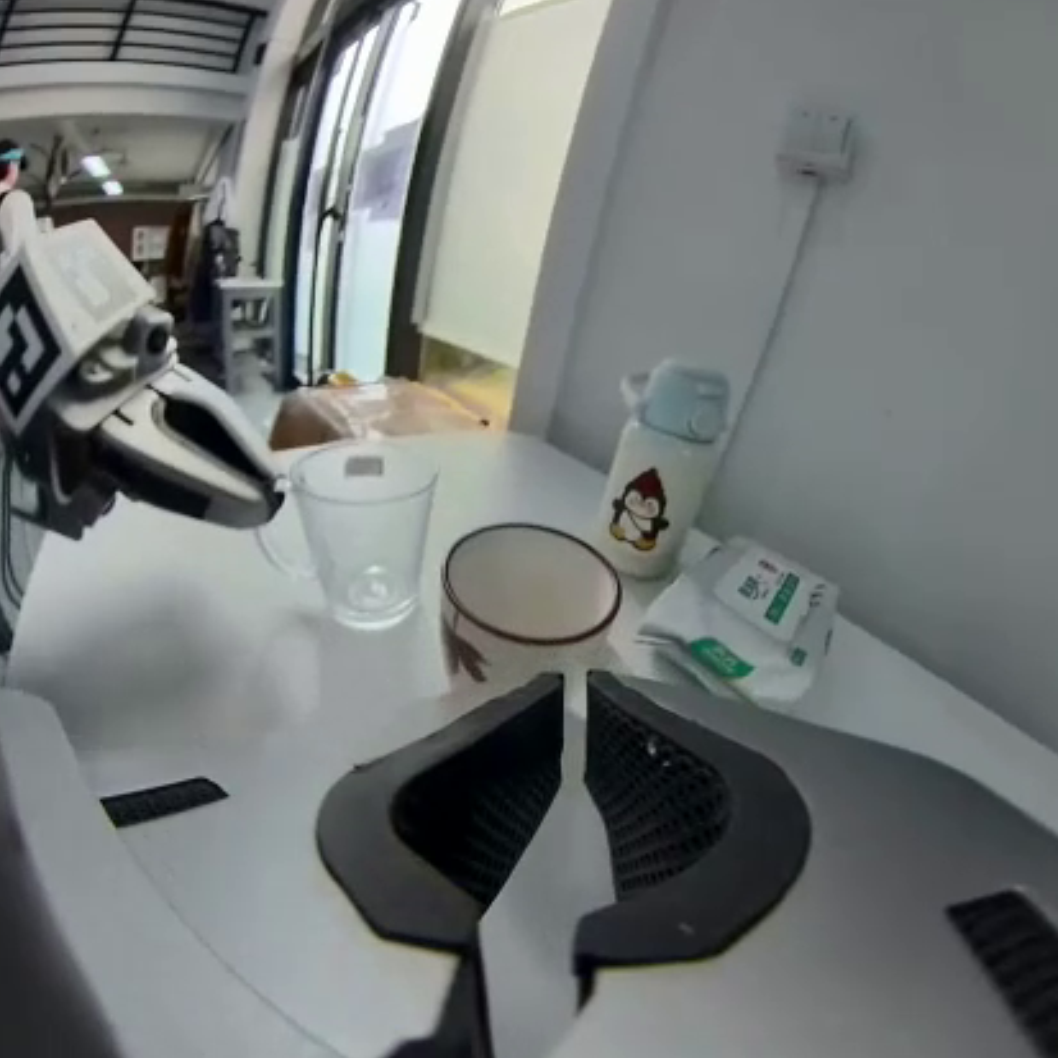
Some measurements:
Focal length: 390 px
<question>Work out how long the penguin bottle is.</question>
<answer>18.2 cm</answer>
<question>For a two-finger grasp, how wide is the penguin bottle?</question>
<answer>7.7 cm</answer>
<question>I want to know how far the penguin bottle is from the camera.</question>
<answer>29.0 cm</answer>
